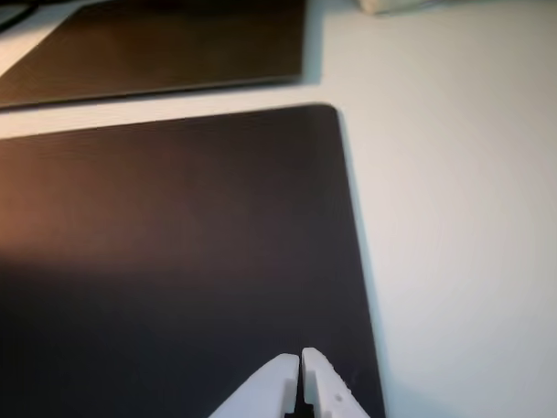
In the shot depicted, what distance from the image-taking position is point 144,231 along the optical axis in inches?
4.95

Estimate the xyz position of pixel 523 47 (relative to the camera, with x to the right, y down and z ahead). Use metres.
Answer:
(0.139, -0.092, 0.173)

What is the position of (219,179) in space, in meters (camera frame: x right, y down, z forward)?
(-0.026, -0.013, 0.137)

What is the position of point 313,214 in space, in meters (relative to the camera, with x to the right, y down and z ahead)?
(0.014, 0.002, 0.121)

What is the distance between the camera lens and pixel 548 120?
139 mm

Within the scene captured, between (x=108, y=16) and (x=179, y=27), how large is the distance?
92mm

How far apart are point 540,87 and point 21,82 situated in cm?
32.3

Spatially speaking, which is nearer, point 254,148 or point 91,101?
point 254,148

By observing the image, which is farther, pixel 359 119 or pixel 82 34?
pixel 82 34

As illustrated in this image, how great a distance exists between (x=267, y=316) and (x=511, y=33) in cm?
21.6

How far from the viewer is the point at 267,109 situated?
0.534 feet

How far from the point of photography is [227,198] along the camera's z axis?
0.130m

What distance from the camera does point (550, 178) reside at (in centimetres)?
12.0

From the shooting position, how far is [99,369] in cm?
9.7

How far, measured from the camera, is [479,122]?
14.2 centimetres

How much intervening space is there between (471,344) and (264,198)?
8.7cm

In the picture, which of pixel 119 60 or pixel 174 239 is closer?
pixel 174 239

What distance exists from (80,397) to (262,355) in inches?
2.33

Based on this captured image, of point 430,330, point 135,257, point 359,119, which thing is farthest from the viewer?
point 359,119

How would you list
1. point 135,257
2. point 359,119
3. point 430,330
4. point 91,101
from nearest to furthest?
point 430,330, point 135,257, point 359,119, point 91,101

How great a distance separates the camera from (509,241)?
0.107m

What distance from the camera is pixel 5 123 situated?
0.631 ft

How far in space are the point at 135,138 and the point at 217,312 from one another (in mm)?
107
